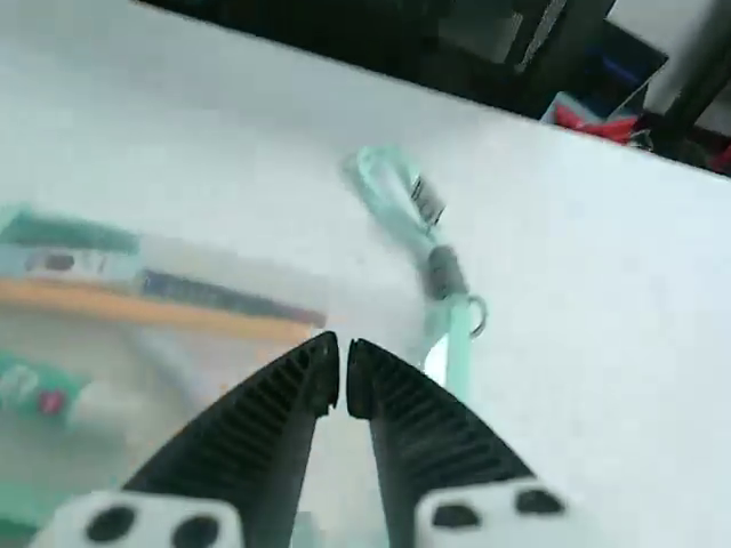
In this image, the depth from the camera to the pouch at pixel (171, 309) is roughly 249 mm.
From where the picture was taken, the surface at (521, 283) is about 317 mm away.
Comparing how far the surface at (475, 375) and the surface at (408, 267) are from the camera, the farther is the surface at (408, 267).
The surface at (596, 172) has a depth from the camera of 425 mm.
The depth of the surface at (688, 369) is 297 mm.
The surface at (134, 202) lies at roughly 291 mm from the camera.
